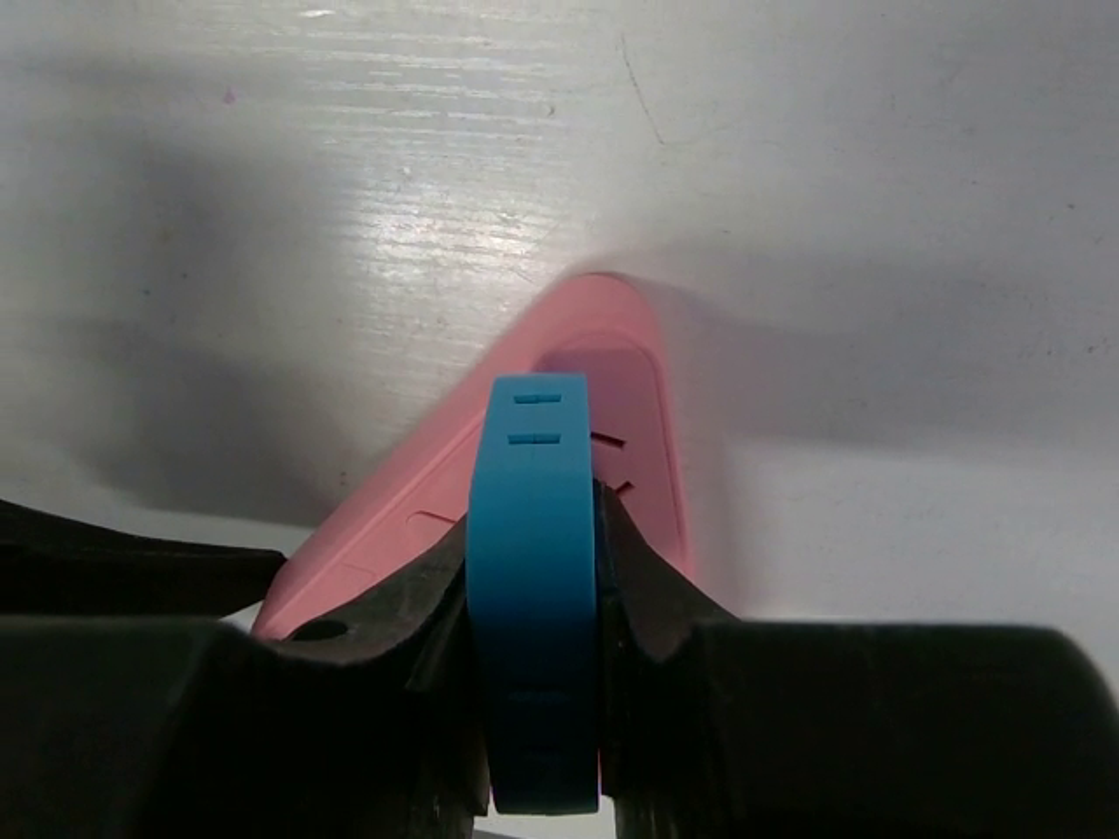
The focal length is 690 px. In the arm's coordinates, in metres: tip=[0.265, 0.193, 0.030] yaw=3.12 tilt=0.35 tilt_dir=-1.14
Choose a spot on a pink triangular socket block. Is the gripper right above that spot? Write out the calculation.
Pink triangular socket block: at (591, 327)
Going straight down, the gripper lands at: (570, 432)
Offset right in the picture ≈ 0.007 m
Offset up in the picture ≈ 0.037 m
Picture right, in the arm's axes = (cos(yaw), sin(yaw)) = (cos(3.12), sin(3.12)) = (-1.000, 0.022)
Picture up, in the arm's axes = (-sin(yaw), cos(yaw)) = (-0.022, -1.000)
Move = offset right · picture right + offset up · picture up = 0.007 · (-1.000, 0.022) + 0.037 · (-0.022, -1.000) = (-0.008, -0.037) m
Goal = tip + move = (0.265, 0.193) + (-0.008, -0.037) = (0.257, 0.156) m
Distance to move = √((-0.008)² + (-0.037)²) = 0.038 m
Lined up (within 0.02 m)? 0.038 ≥ 0.02, so no
